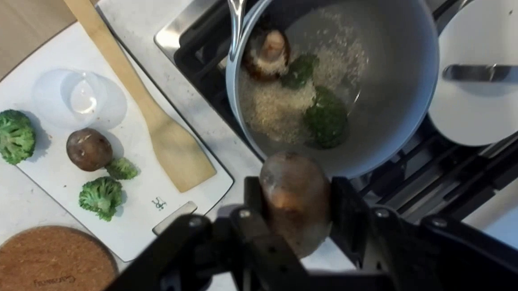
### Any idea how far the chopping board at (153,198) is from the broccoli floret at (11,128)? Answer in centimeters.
around 19.5 cm

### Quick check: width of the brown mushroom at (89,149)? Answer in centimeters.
around 5.1 cm

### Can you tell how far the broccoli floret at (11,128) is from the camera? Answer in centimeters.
around 38.9 cm

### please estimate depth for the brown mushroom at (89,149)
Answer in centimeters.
around 39.3 cm

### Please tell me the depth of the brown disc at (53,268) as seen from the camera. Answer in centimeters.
around 49.7 cm

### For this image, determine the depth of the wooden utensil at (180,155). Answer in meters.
around 0.458 m

